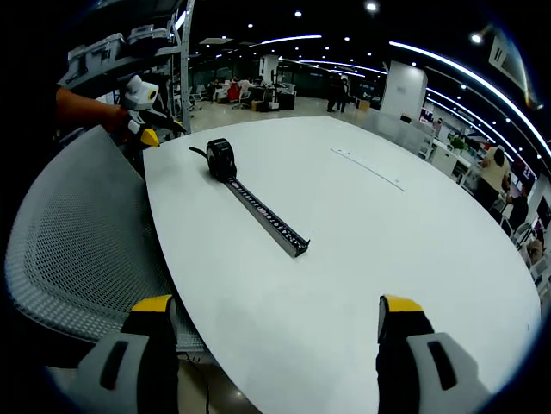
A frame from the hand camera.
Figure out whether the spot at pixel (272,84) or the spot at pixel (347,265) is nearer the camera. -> the spot at pixel (347,265)
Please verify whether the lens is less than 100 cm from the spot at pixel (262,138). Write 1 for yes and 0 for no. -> 1
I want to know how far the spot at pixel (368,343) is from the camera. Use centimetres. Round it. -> 16 cm
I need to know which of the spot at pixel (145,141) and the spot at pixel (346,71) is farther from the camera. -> the spot at pixel (346,71)
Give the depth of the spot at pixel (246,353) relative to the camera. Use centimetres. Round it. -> 16 cm
